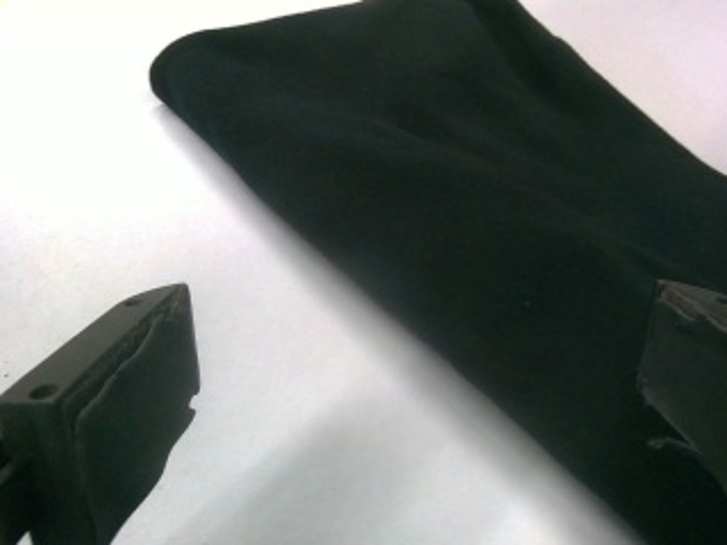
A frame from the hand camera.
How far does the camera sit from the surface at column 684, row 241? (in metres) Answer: 0.196m.
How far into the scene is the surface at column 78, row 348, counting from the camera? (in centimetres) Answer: 7.3cm, roughly.
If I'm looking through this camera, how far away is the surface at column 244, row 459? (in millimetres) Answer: I'd estimate 135mm.
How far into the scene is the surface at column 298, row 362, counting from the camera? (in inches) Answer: Close to 6.1in.
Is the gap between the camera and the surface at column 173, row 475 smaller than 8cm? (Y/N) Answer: N
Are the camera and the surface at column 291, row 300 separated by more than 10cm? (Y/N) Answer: Y
